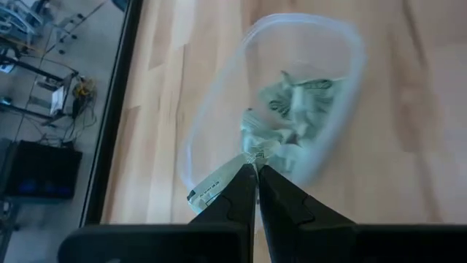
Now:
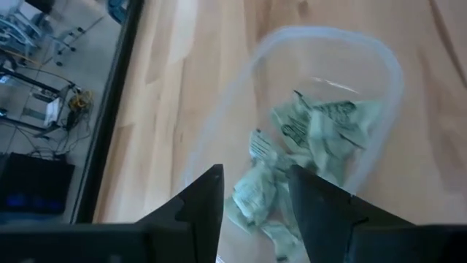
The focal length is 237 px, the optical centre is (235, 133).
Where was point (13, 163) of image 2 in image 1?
[23, 150]
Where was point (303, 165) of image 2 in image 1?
[286, 134]
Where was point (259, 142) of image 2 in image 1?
[250, 118]
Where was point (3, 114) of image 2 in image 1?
[8, 103]
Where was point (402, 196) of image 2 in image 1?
[366, 158]
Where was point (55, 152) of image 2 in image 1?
[62, 139]
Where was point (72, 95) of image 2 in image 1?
[76, 83]
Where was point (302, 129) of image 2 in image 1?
[287, 104]
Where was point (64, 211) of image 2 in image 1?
[74, 195]
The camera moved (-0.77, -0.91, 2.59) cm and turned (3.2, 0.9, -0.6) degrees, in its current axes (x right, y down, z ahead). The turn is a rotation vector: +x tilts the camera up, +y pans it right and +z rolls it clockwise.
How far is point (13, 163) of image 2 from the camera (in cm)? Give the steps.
Match in image 1: (23, 150)
Lens distortion: small
Without the rotation = (23, 150) rotated by (-3.2, -0.9, 0.6) degrees = (15, 161)
Disparity in x = 15 - 13 = 2 px, too small to triangulate
Estimated depth ≈ 188.9 cm
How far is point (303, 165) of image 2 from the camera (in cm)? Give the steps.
Match in image 1: (286, 134)
Lens distortion: small
Without the rotation = (286, 134) rotated by (-3.2, -0.9, 0.6) degrees = (282, 148)
Disparity in x = 282 - 303 = -21 px
Pixels from centre = 282 - 235 = 47 px
Depth = (focal length × move right - pixels from centre × move ahead) / disparity = (237 × (-0.77) - 47 × 2.59) / (-21) = (-182.49 - 121.73) / (-21) = -304.22 / (-21) = 14.5 cm
